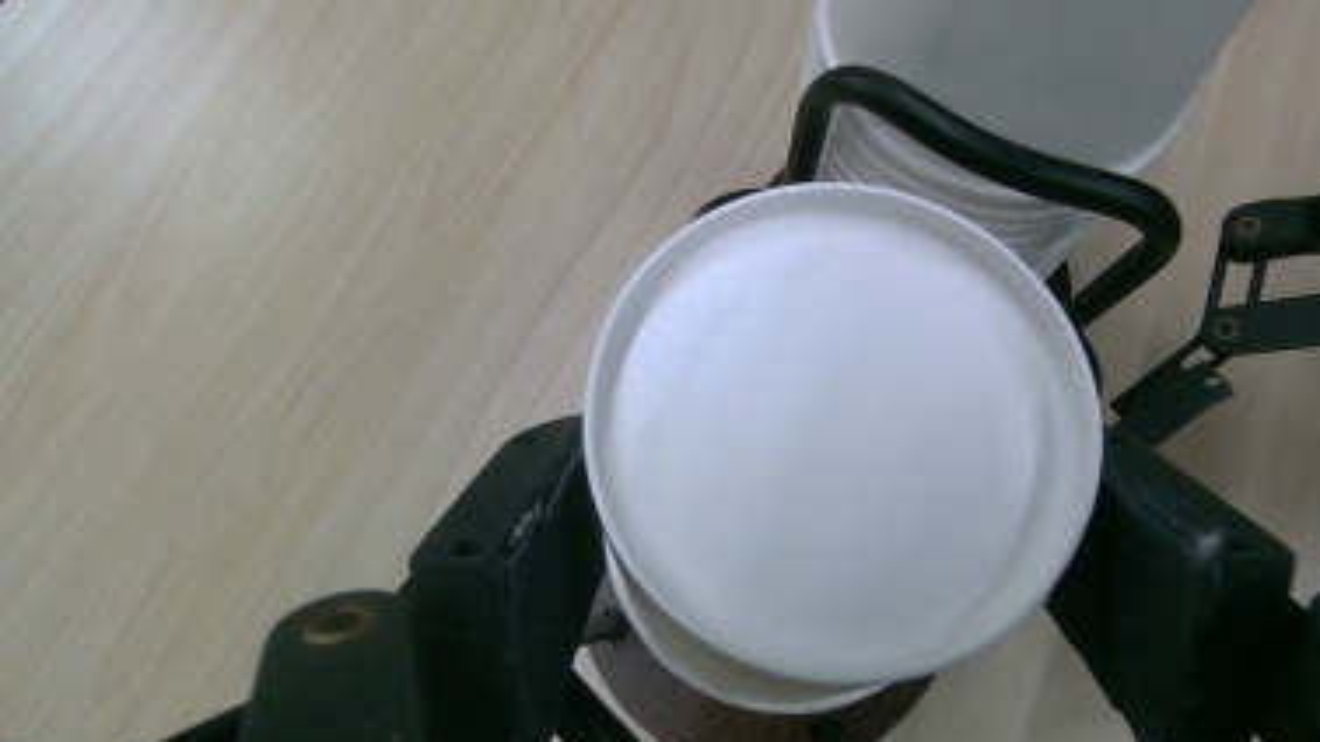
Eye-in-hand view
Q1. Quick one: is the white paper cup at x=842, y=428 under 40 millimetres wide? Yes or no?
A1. no

